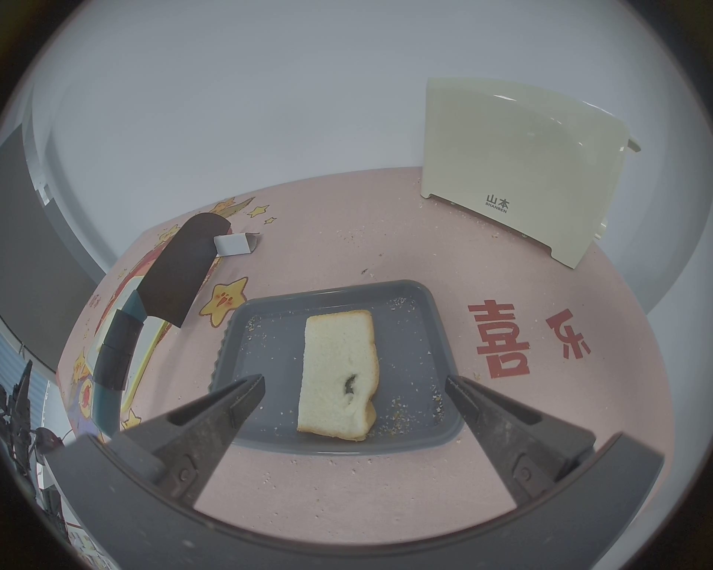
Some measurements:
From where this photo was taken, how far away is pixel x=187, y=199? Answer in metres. 0.407 m
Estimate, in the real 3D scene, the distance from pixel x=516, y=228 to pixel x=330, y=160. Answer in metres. 0.356 m
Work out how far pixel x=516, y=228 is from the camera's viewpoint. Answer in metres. 0.171 m
